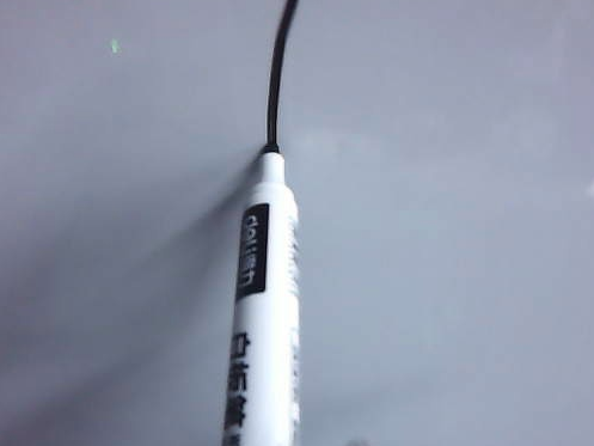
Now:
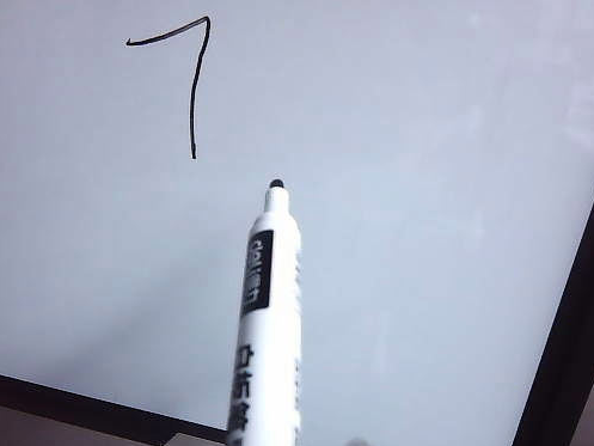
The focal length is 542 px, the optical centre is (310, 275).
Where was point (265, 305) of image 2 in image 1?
moved
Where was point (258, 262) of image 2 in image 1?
moved
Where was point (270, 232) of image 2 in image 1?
moved
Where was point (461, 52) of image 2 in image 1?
out of view
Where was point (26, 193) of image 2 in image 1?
out of view
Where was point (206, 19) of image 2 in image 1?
out of view
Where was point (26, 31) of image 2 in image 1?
out of view
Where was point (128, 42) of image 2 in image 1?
out of view
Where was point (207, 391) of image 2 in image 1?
out of view
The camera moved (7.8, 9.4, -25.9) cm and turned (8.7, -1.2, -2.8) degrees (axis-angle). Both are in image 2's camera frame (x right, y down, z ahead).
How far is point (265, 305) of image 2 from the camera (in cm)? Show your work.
Same point in image 1: it moved, so can't triangulate
Estimated depth ≈ 12.0 cm
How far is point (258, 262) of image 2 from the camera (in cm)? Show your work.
Same point in image 1: it moved, so can't triangulate
Estimated depth ≈ 12.9 cm
